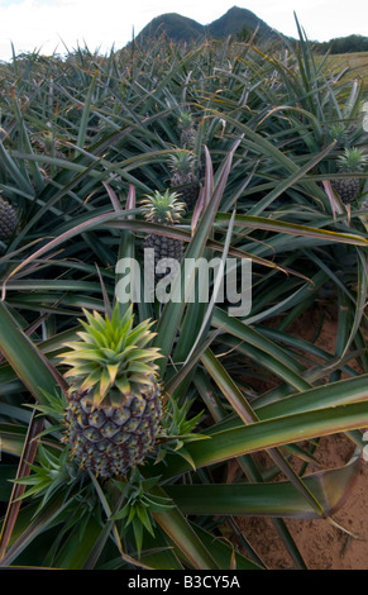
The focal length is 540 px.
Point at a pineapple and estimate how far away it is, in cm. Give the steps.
Location: (111, 394)
Edges: (110, 476), (116, 305)
Span in the image = sqrt((116 - 110)^2 + (476 - 305)^2) = 171 px
Actual span ≈ 23.2 cm
Depth = focal length * actual span / span in the image = 540 * 23.2 / 171 = 73.3 cm
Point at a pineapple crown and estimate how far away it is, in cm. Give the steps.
Location: (111, 356)
Edges: (65, 375), (153, 336)
Span in the image = sqrt((153 - 65)^2 + (375 - 336)^2) = 96 px
Actual span ≈ 12.8 cm
Depth = focal length * actual span / span in the image = 540 * 12.8 / 96 = 72.0 cm
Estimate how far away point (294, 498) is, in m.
0.833
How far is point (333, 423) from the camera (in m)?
0.741
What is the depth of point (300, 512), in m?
0.821
